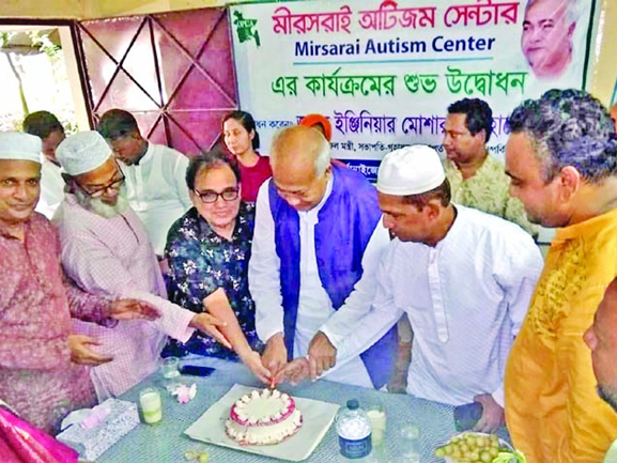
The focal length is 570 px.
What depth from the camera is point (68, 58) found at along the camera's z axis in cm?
182

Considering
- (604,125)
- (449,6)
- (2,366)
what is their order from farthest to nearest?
1. (2,366)
2. (449,6)
3. (604,125)

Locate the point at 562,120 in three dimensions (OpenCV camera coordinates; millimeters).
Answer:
(503, -220, 1112)

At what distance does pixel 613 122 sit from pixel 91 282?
1.46m

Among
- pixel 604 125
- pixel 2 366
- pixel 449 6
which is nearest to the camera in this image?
pixel 604 125

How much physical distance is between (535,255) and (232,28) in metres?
1.03

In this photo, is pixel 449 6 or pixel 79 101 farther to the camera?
pixel 79 101

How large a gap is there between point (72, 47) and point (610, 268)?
1.64 meters

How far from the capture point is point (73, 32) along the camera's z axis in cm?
180

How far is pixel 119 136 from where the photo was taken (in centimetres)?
174

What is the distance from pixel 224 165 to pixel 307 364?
24.9 inches

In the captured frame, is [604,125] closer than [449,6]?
Yes

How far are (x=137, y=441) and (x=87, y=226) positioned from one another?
2.07 feet

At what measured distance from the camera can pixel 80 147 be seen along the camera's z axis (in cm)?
164

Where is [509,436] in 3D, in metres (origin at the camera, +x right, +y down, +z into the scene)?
(0.49, 0.50, 1.37)

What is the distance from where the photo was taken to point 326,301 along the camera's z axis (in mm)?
1636

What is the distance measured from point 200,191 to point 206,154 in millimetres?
112

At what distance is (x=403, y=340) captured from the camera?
5.14 ft

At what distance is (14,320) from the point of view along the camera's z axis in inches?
64.6

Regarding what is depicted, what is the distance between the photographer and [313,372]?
1.67m

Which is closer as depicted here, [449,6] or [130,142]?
[449,6]

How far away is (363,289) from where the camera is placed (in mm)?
1578

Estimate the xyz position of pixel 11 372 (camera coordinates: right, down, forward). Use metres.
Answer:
(-0.86, 0.41, 1.67)
